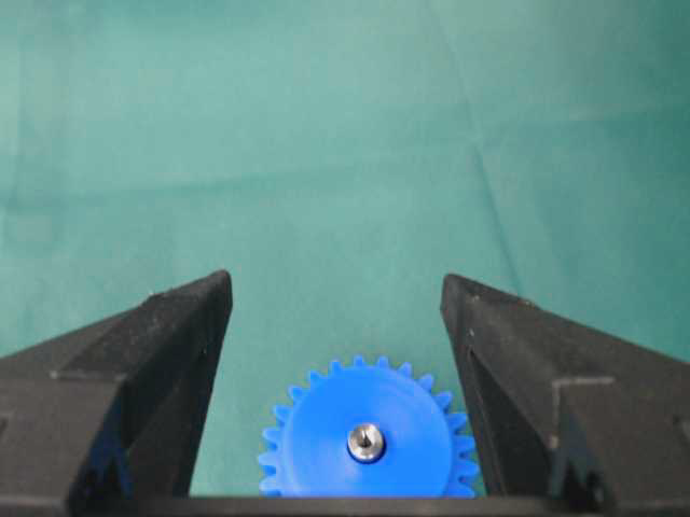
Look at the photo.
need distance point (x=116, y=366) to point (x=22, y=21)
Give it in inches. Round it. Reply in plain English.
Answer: Estimated: 16 inches.
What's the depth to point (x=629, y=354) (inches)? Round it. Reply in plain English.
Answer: 4 inches or so.
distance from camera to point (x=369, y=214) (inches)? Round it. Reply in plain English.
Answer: Roughly 14 inches from the viewpoint.
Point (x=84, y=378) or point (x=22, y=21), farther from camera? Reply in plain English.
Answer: Point (x=22, y=21) is the more distant one.
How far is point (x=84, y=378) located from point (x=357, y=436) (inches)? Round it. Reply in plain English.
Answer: Best guess: 6 inches.
